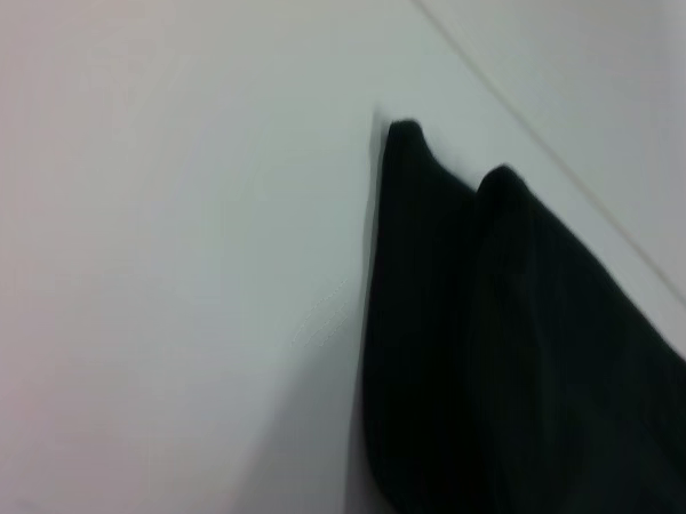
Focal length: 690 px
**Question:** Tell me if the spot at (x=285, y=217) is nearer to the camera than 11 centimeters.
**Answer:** No

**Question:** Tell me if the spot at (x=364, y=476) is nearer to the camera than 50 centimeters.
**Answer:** Yes

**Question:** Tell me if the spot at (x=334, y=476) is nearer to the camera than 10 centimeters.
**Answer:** No

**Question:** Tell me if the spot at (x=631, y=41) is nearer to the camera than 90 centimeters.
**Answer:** Yes

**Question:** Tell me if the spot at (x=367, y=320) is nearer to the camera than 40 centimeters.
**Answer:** Yes

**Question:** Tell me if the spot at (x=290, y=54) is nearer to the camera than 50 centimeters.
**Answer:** Yes

